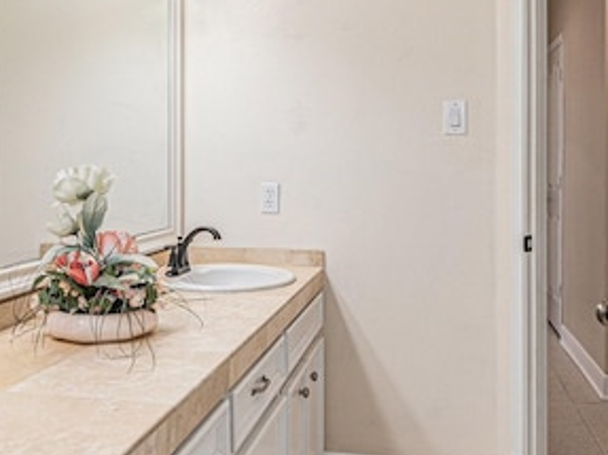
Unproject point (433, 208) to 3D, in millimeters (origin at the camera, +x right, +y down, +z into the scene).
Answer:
(480, -74, 2520)

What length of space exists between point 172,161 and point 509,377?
1480mm

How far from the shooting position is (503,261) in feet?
8.03

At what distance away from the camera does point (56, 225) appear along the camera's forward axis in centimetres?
147

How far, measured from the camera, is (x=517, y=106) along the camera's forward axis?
2329 millimetres

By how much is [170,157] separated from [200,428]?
5.13ft

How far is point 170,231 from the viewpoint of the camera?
8.56ft

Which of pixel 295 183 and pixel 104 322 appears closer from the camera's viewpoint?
pixel 104 322

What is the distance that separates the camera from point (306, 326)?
2250mm

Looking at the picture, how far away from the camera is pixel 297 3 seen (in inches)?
101

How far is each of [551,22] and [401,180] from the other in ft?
9.42

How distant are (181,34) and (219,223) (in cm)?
76

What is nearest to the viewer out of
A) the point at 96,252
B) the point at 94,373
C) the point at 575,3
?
the point at 94,373

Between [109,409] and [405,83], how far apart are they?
180cm

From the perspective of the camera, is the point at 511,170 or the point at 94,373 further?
the point at 511,170

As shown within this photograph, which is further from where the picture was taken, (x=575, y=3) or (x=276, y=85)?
(x=575, y=3)

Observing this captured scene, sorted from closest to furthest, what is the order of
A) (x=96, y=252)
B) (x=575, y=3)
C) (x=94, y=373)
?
(x=94, y=373), (x=96, y=252), (x=575, y=3)

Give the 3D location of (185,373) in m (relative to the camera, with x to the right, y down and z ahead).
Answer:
(-0.21, 0.26, 1.23)

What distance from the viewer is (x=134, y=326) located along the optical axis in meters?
1.45

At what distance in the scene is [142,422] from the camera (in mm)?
998

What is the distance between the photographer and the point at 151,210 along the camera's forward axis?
247 cm

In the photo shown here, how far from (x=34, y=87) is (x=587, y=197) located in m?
3.05

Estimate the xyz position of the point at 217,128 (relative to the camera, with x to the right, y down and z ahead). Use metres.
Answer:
(-0.34, -0.40, 2.68)
